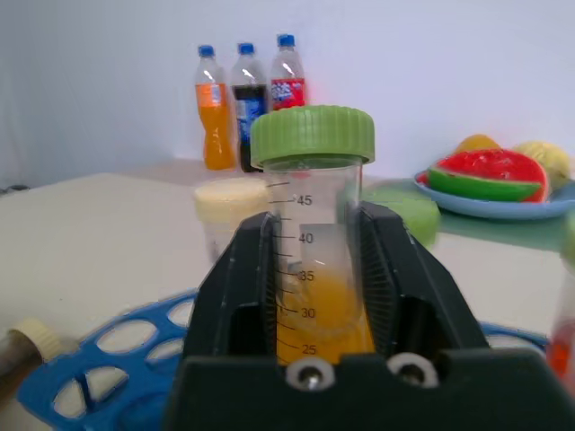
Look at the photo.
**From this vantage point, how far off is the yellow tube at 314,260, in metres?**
0.094 m

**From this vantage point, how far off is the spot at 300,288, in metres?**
0.096 m

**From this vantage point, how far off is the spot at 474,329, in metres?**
0.064 m

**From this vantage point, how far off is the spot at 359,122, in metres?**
0.089 m

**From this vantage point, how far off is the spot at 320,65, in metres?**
0.635 m

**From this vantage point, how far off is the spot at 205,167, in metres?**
0.814 m

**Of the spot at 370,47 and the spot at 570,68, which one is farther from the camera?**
the spot at 370,47

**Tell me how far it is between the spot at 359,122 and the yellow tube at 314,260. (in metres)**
0.038 m

